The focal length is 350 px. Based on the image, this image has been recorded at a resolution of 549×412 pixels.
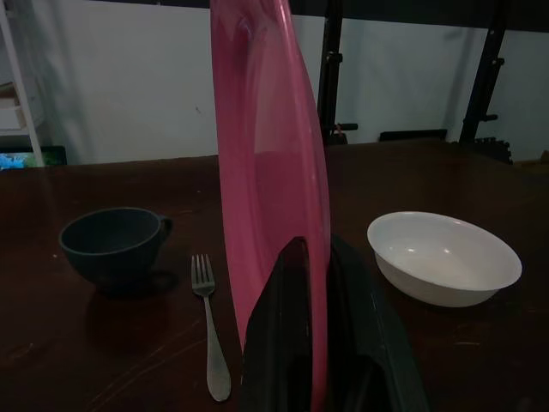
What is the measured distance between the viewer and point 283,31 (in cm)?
7.8

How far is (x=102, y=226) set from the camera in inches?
14.72

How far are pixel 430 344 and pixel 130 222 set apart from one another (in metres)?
0.319

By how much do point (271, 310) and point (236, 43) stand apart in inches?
5.57

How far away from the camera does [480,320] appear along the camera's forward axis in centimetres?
32.2

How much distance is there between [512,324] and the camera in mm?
317

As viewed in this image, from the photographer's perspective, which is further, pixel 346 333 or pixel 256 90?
pixel 256 90

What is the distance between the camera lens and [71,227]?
1.138 feet

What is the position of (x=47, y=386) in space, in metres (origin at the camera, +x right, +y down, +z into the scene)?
(-0.166, 0.136, 0.256)

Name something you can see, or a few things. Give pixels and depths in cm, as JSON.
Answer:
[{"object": "white bowl", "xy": [443, 257], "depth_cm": 40.2}]

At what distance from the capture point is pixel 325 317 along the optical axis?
0.238 feet

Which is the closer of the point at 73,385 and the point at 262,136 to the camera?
the point at 262,136

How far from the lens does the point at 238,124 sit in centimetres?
19.7

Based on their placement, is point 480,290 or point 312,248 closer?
point 312,248

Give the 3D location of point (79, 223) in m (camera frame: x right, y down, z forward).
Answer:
(-0.199, 0.023, 0.355)

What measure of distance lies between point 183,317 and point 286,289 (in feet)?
0.898

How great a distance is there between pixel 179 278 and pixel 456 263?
30.4cm

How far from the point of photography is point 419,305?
340 mm
